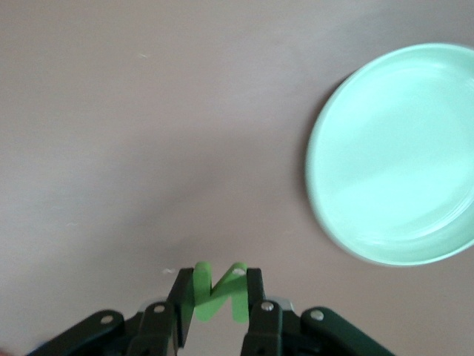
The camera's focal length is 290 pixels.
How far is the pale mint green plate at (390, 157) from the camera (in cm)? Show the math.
True size ≈ 19.6 cm
Opposite edges: (389, 53), (389, 264)
Size in the image = 264 - 53 = 211 px
Distance from the camera = focal length · true size / size in the image = 290 · 19.6 / 211 = 26.9 cm
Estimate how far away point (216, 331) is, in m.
0.316
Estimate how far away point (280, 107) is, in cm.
26.8
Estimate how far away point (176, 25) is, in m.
0.252
